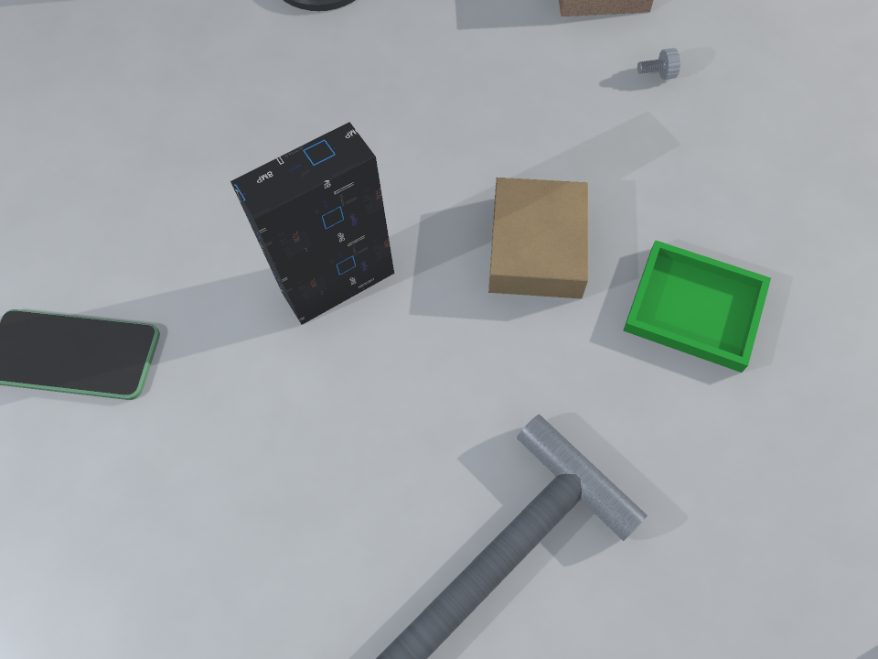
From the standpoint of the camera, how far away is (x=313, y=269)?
0.581 meters

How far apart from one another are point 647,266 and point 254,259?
1.158 feet

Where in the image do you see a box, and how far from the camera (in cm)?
[540,238], 63.4 cm

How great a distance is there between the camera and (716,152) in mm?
710

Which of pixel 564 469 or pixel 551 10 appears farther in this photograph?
pixel 551 10

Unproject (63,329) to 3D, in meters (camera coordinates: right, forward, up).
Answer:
(-0.326, 0.636, 0.000)

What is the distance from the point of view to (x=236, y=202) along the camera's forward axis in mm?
699

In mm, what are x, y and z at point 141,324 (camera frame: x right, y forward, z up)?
(-259, 637, 4)

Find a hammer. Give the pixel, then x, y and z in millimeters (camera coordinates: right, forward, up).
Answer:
[520,537], at (60, 536, -152)

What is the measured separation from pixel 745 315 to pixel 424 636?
1.233 feet

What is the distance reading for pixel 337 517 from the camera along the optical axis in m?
0.570

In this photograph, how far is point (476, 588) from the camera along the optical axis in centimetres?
52.2

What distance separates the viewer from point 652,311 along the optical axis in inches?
25.03

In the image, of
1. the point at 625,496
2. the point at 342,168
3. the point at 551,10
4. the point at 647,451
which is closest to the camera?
the point at 342,168

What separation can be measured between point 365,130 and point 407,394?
28.3cm

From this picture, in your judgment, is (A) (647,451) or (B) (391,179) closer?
(A) (647,451)

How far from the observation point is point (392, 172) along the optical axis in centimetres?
70.9

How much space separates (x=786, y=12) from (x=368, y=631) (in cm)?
74.7

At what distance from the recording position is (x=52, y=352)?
62.7 cm
